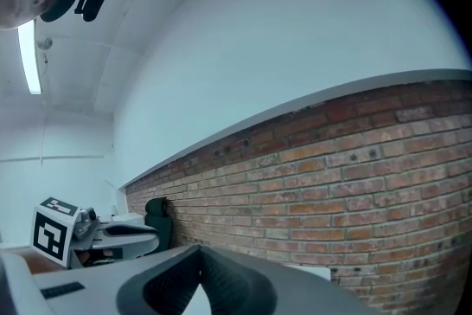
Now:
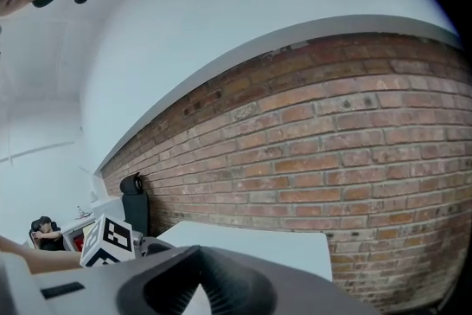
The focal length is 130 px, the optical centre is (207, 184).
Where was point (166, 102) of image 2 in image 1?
[200, 144]
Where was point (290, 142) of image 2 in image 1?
[304, 189]
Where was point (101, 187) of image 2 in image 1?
[123, 202]
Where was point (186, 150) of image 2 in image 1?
[213, 185]
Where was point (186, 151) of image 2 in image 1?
[213, 186]
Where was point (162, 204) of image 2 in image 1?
[183, 229]
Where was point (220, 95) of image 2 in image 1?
[247, 144]
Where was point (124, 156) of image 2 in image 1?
[153, 179]
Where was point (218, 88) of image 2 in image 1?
[246, 138]
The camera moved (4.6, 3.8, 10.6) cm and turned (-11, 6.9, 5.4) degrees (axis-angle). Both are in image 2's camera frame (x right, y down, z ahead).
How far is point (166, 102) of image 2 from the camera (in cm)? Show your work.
Match in image 1: (200, 144)
Lens distortion: too large to triangulate
Estimated depth ~ 53.8 cm
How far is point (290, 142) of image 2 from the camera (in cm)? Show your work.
Match in image 1: (304, 189)
Lens distortion: too large to triangulate
Estimated depth ~ 39.3 cm
